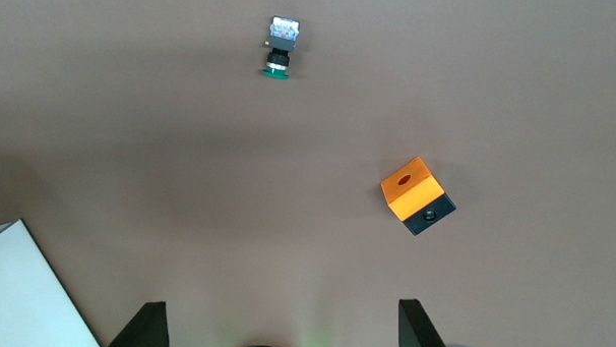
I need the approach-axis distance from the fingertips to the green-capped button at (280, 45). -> roughly 371 mm
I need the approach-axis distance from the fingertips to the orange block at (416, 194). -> roughly 364 mm
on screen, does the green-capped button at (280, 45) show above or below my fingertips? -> above
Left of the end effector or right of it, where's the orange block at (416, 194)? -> right
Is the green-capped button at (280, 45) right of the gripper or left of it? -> left
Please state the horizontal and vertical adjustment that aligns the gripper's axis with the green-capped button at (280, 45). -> left 24 mm, up 172 mm
